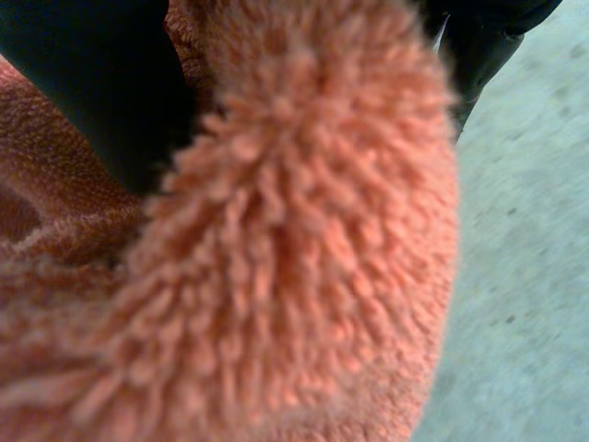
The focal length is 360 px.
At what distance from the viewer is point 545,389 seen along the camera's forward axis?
437mm

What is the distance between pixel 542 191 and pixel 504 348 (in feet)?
0.657

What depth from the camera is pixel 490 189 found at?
0.452 metres

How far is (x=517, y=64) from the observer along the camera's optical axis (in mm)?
458

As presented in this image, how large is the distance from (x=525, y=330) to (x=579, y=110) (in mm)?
278

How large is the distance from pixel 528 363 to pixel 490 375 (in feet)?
0.158

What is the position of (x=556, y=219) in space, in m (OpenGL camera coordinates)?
(0.326, -0.002, -0.442)

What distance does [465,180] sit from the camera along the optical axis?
45.7 centimetres

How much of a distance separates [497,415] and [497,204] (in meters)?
0.260

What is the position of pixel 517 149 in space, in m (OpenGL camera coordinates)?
(0.284, 0.086, -0.451)

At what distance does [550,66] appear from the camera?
17.78 inches

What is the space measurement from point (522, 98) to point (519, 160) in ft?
0.265

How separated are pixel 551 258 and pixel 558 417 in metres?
0.192

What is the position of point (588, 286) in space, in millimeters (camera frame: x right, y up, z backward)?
(360, -83, -435)

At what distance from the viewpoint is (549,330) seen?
438 mm

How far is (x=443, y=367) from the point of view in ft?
1.484

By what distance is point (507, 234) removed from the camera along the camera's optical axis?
1.470 ft

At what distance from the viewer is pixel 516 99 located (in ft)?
1.494
